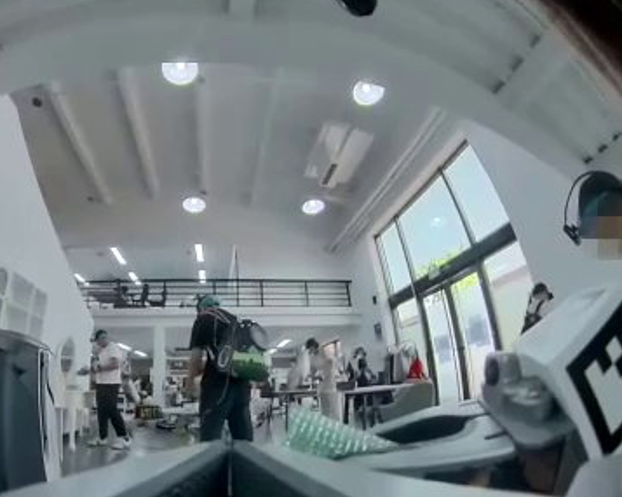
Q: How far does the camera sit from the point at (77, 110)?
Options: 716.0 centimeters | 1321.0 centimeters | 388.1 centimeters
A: 388.1 centimeters
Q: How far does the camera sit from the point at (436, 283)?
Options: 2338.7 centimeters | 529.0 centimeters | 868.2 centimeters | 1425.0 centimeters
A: 529.0 centimeters
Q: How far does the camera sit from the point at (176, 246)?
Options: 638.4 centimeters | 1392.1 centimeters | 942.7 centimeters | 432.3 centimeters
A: 638.4 centimeters
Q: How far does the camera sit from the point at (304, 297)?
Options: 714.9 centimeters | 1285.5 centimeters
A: 714.9 centimeters
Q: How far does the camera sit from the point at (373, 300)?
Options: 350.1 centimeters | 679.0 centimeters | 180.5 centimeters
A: 679.0 centimeters
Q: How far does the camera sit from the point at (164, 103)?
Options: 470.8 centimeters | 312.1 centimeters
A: 470.8 centimeters
